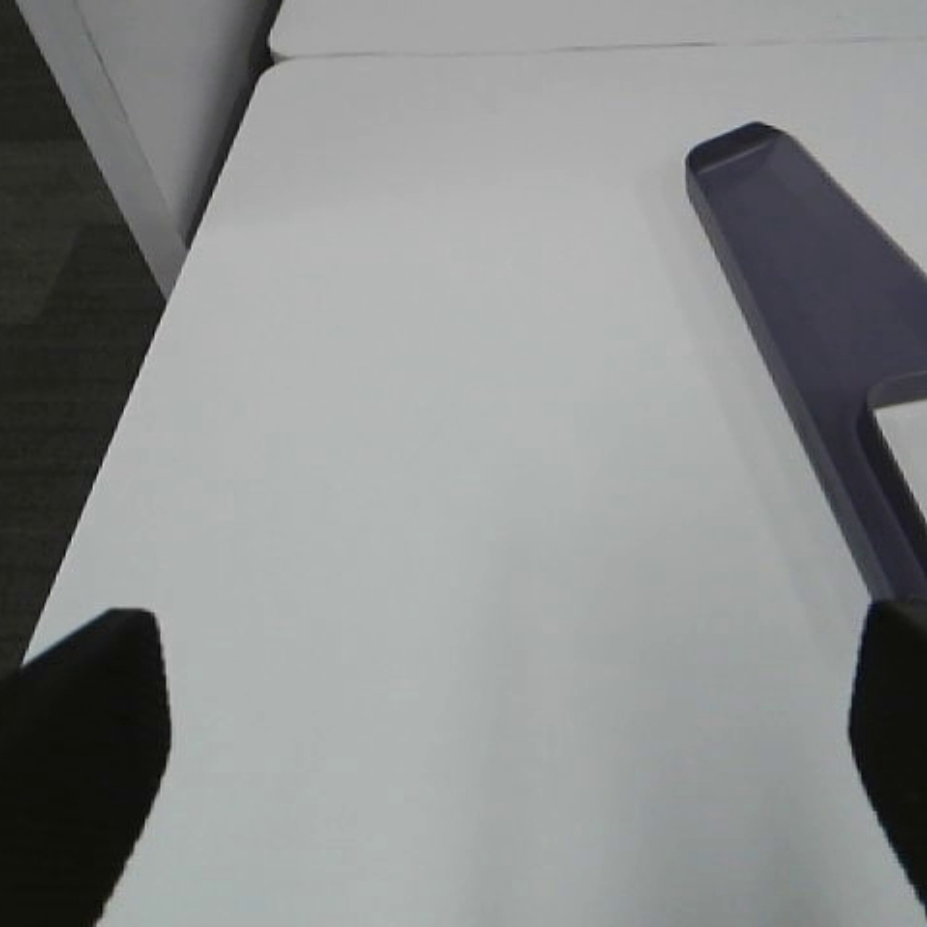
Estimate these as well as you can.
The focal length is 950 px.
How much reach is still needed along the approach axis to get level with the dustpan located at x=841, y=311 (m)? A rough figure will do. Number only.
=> 0.36
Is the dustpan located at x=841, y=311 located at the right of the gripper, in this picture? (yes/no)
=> Yes.
